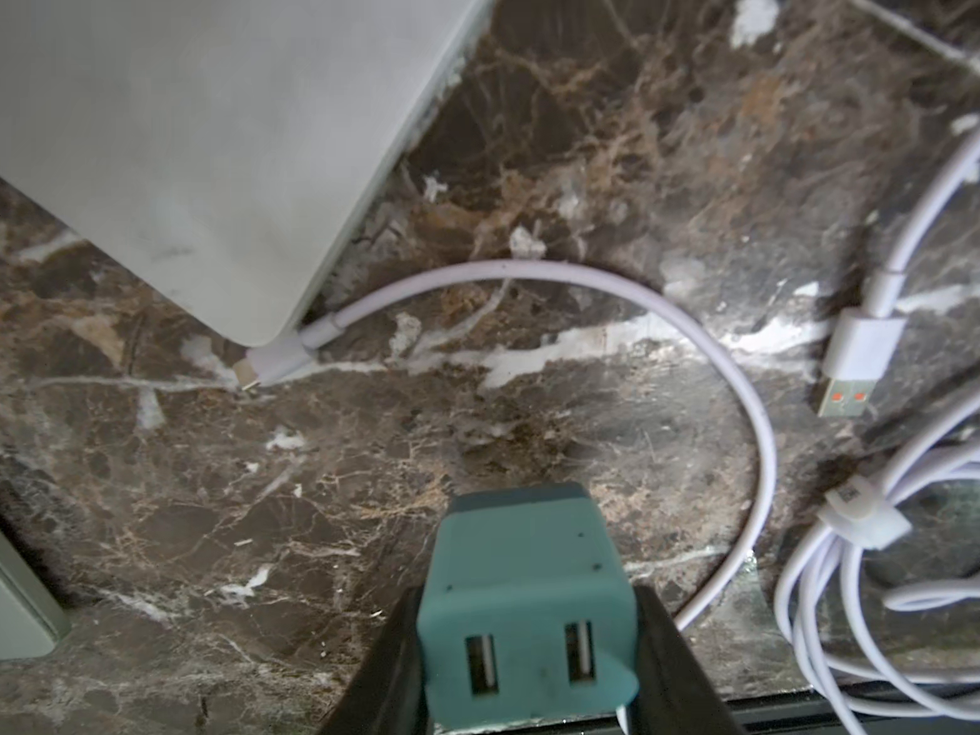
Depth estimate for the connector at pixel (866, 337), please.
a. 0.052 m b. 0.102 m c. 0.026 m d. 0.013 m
b. 0.102 m
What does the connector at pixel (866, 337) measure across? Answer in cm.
1.5 cm
